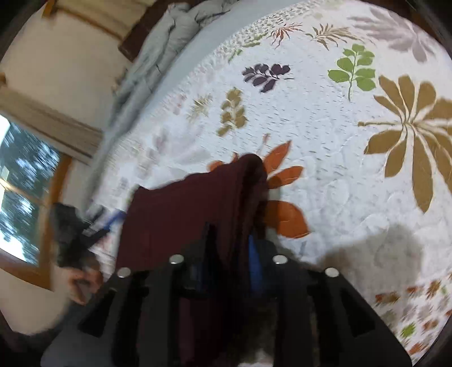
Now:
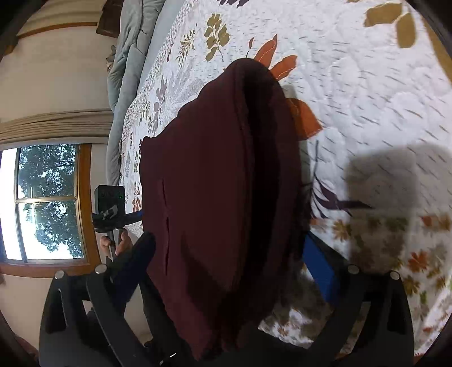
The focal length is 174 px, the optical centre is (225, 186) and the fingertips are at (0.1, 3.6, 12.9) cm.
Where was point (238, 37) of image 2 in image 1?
[254, 126]
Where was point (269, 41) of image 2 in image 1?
[283, 144]
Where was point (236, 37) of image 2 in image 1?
[252, 126]
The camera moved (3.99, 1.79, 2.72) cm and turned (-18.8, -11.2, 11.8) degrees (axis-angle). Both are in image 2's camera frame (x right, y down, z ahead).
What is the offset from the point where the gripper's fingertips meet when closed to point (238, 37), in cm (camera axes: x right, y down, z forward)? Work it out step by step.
In image 1: (254, 126)
Lens distortion: too large to triangulate
Depth ≈ 16.4 cm
Right of the camera ≈ 1.7 cm
Down from the camera ≈ -19.4 cm
From the fingertips = (right, down, depth) - fingertips = (1.7, -19.4, 16.4) - (0.1, 3.6, 12.9) = (1.6, -23.0, 3.5) cm
Between the fingers? no
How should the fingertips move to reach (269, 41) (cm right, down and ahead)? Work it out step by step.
In image 1: (283, 144)
Lens distortion: too large to triangulate
Depth ≈ 11.9 cm
Right of the camera ≈ 4.3 cm
Down from the camera ≈ -13.9 cm
From the fingertips = (right, down, depth) - fingertips = (4.3, -13.9, 11.9) - (0.1, 3.6, 12.9) = (4.2, -17.5, -1.0) cm
Between the fingers? no
